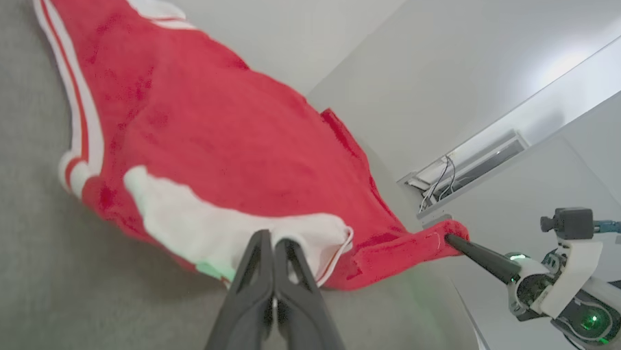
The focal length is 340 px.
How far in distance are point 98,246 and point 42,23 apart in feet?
0.59

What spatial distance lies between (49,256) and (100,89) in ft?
0.41

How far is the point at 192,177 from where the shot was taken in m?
0.23

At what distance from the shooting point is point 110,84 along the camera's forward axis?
0.23 meters

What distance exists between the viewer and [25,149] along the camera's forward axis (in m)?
0.16

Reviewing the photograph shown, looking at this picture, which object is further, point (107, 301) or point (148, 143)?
point (148, 143)

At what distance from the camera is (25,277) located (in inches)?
5.16

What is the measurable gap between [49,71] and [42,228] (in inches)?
4.82

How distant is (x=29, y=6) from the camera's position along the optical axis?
0.23m

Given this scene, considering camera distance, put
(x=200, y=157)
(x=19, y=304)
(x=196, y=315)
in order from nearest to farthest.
1. (x=19, y=304)
2. (x=196, y=315)
3. (x=200, y=157)

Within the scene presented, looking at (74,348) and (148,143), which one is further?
(148,143)

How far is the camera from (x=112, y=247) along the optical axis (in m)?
0.17

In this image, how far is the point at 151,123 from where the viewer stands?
0.23m

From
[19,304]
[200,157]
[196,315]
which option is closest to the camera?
[19,304]

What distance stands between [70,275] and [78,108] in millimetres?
109

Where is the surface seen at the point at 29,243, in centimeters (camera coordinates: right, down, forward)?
(-12.9, 3.2, 13.9)

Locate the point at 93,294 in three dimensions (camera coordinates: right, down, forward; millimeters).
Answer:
(-103, 57, 148)

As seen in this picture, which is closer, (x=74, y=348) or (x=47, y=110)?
(x=74, y=348)

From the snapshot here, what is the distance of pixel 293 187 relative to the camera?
0.33 meters

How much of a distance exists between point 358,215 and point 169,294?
269 mm

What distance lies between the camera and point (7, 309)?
12.1 cm

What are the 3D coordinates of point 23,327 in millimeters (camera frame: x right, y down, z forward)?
(-117, 62, 121)

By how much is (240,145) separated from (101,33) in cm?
14.0
